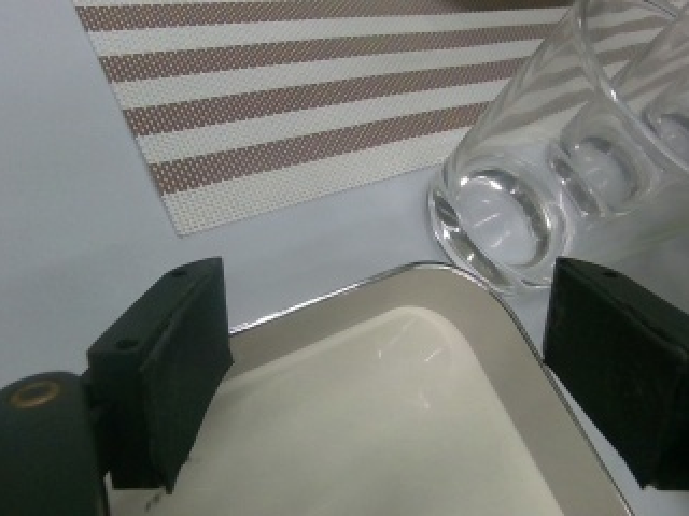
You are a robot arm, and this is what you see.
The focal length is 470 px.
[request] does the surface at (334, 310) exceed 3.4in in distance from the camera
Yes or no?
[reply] Yes.
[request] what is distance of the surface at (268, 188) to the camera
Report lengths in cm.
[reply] Maybe 16.0cm.
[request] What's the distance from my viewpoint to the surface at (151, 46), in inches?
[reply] Looks like 6.5in.
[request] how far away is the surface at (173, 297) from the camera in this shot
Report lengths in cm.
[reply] About 7.7cm from the camera.
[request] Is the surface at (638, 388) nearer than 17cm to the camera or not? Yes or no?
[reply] Yes.
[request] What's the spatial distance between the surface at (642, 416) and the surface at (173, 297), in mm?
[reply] They're about 78mm apart.
